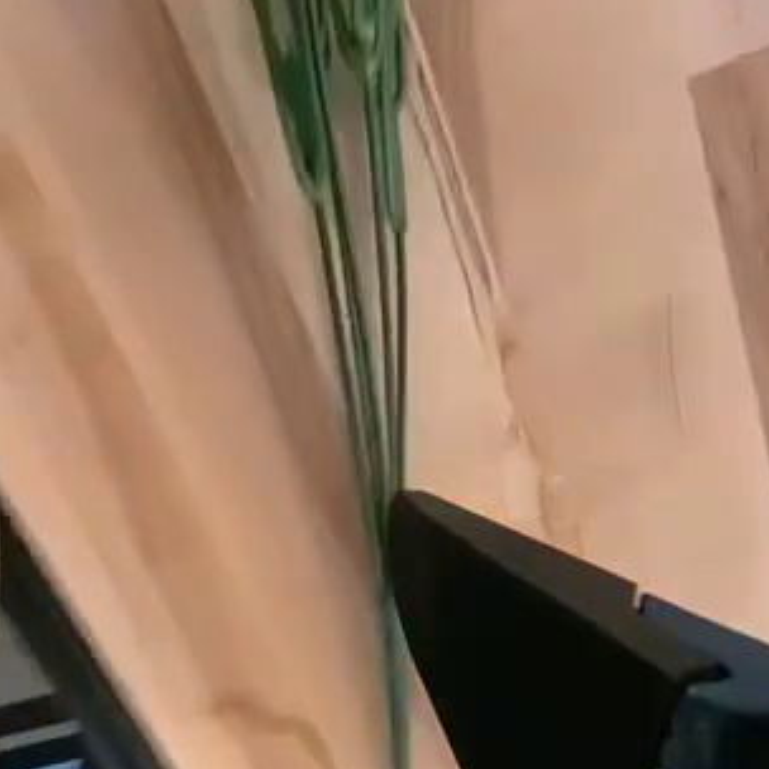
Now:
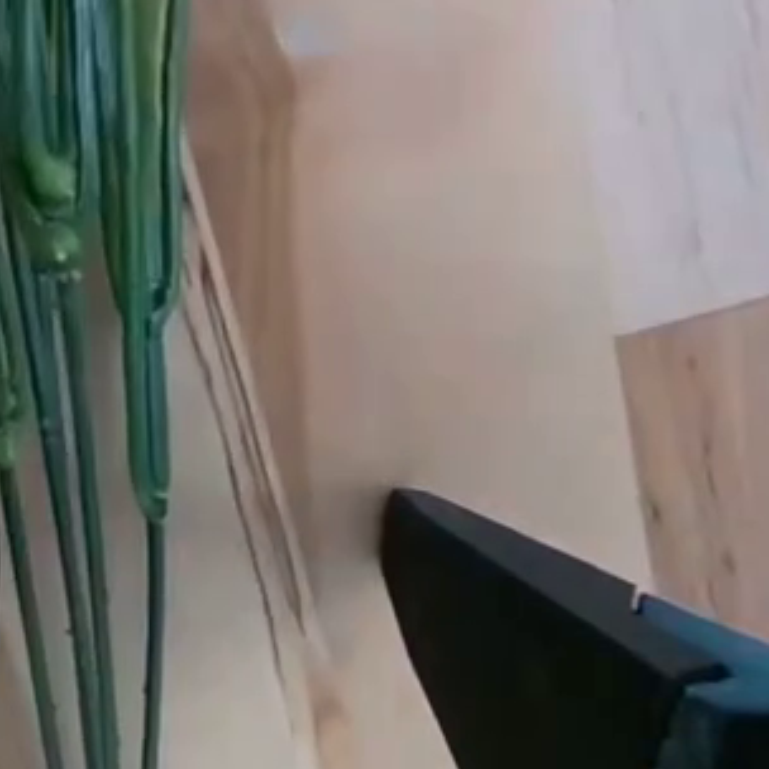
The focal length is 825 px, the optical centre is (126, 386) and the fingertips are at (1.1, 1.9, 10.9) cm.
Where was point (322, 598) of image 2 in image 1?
[508, 268]
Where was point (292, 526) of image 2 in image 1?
[481, 229]
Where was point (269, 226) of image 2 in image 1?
[462, 44]
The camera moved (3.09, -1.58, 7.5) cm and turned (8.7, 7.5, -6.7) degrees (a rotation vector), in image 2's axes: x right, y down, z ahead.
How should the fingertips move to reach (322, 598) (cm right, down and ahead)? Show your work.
Match in image 1: (508, 268)
Lens distortion: small
Without the rotation = (508, 268) rotated by (-8.7, -7.5, 6.7) degrees = (385, 433)
Parallax in y = 433 - 598 = -165 px
Pixels from centre = 433 - 386 = 47 px
Depth = (focal length * move down - pixels from centre * move ahead) / parallax = (825 * (-1.58) - 47 * 7.5) / (-165) = (-1303.5 - 352.5) / (-165) = -1656 / (-165) = 10.0 cm
Right of the camera = (x - centre x) * depth / focal length = (322 - 126) * 10.0 / 825 = 2.4 cm
Down from the camera = (y - centre y) * depth / focal length = (598 - 386) * 10.0 / 825 = 2.6 cm
Offset = (right, down, depth) - fingertips = (2.4, 2.6, 10.0) - (1.1, 1.9, 10.9) = (1.3, 0.7, -0.9) cm
Would the fingertips close on that exact spot? yes
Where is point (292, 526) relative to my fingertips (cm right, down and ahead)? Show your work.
Match in image 1: (481, 229)
Lens distortion: small
Without the rotation = (481, 229) rotated by (-8.7, -7.5, 6.7) degrees = (363, 394)
Parallax in y = 394 - 526 = -132 px
Pixels from centre = 394 - 386 = 8 px
Depth = (focal length * move down - pixels from centre * move ahead) / parallax = (825 * (-1.58) - 8 * 7.5) / (-132) = (-1303.5 - 60) / (-132) = -1363.5 / (-132) = 10.3 cm
Right of the camera = (x - centre x) * depth / focal length = (292 - 126) * 10.3 / 825 = 2.1 cm
Down from the camera = (y - centre y) * depth / focal length = (526 - 386) * 10.3 / 825 = 1.7 cm
Offset = (right, down, depth) - fingertips = (2.1, 1.7, 10.3) - (1.1, 1.9, 10.9) = (1.0, -0.2, -0.6) cm
Would the fingertips close on that exact spot? yes
